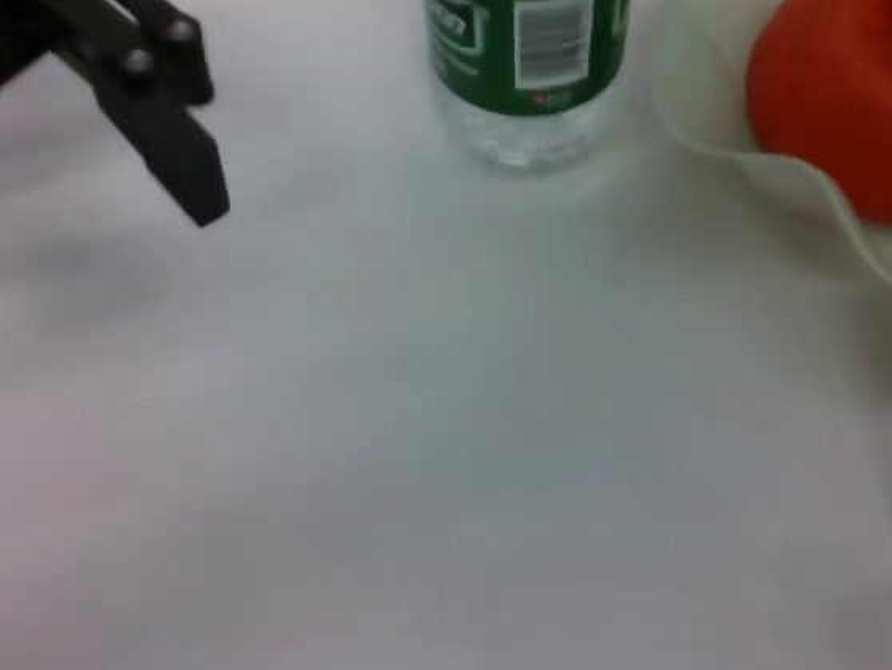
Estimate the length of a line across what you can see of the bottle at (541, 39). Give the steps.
Physical span ~ 5.4 cm
Opposite edges: (430, 39), (624, 39)
Apparent span = 624 - 430 = 194 px
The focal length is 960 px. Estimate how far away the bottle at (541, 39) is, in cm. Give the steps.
Depth = focal length * physical span / apparent span = 960 * 5.4 / 194 = 26.7 cm
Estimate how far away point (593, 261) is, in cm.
28.9
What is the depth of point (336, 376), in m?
0.27
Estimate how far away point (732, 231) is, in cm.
29.4
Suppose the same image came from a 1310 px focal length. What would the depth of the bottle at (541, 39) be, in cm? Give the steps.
Depth = focal length * physical span / apparent span = 1310 * 5.4 / 194 = 36.5 cm
